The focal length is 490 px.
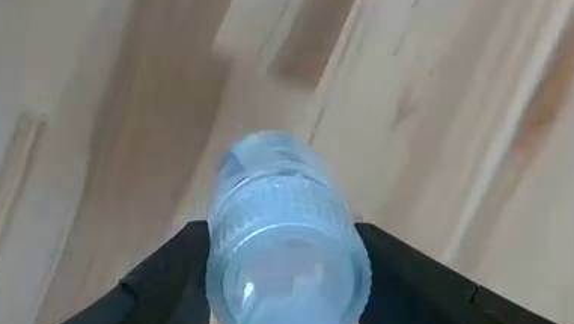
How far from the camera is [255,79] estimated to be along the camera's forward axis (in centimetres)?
19.2

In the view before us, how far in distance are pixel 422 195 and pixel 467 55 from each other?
6.1cm

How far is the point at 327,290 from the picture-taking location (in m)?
0.090

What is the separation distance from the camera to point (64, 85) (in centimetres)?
17.6

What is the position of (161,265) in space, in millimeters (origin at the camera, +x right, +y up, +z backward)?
(-21, -17, -80)

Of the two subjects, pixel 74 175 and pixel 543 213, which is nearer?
pixel 74 175

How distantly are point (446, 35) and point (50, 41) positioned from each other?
0.156 m

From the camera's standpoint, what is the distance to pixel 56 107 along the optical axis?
17.7 cm

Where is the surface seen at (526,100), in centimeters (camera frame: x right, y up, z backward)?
(10.3, 2.7, -21.9)

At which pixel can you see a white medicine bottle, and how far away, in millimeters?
[285,241], 87 millimeters

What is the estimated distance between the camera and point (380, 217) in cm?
21.4

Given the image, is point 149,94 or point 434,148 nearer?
point 149,94

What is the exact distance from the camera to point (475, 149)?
0.218 meters

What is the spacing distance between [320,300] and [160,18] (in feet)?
0.430

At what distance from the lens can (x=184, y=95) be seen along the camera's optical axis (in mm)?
187

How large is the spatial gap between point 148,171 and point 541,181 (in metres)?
0.173

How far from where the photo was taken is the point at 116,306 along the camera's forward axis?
0.214 ft

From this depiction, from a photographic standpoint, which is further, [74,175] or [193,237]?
[74,175]
